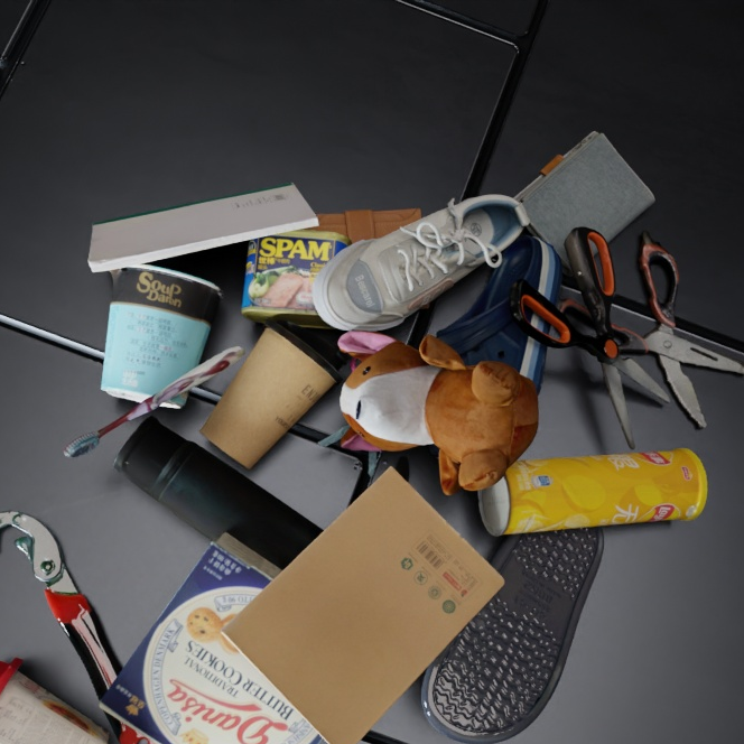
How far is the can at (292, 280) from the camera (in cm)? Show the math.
Edges: (248, 245), (348, 245)
Actual size across the view ≈ 9.7 cm
Apparent size = 348 − 248 = 100 px
Focal length ≈ 1030 px
Depth = focal length × actual size ÷ apparent size = 1030 × 9.7 ÷ 100 = 99.9 cm
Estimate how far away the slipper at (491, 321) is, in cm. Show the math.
Edges: (557, 253), (465, 364)
Actual size across the view ≈ 14.0 cm
Apparent size = √((557 − 465)² + (364 − 253)²) = 144 px
Depth = focal length × actual size ÷ apparent size = 1030 × 14.0 ÷ 144 = 100.1 cm
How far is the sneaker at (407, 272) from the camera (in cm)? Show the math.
Edges: (313, 306), (529, 218)
Actual size across the view ≈ 22.3 cm
Apparent size = √((529 − 313)² + (306 − 218)²) = 233 px
Depth = focal length × actual size ÷ apparent size = 1030 × 22.3 ÷ 233 = 98.6 cm
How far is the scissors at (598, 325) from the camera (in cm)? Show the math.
Edges: (508, 304), (633, 440)
Actual size across the view ≈ 18.0 cm
Apparent size = √((633 − 508)² + (440 − 304)²) = 185 px
Depth = focal length × actual size ÷ apparent size = 1030 × 18.0 ÷ 185 = 100.2 cm
